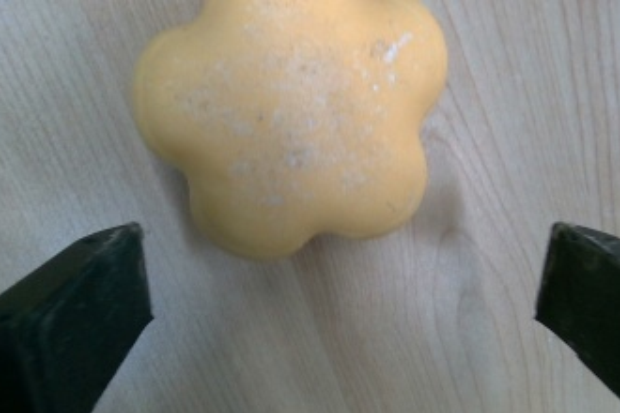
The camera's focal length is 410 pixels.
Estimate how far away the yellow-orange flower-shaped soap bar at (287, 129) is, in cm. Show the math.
Real size: about 5.8 cm
Edge pixels: (139, 129), (421, 129)
Size in pixels = 421 - 139 = 282 px
Depth = focal length * real size / size in pixels = 410 * 5.8 / 282 = 8.4 cm
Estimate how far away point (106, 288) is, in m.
0.07
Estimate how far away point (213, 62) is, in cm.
7.6
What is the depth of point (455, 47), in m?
0.11
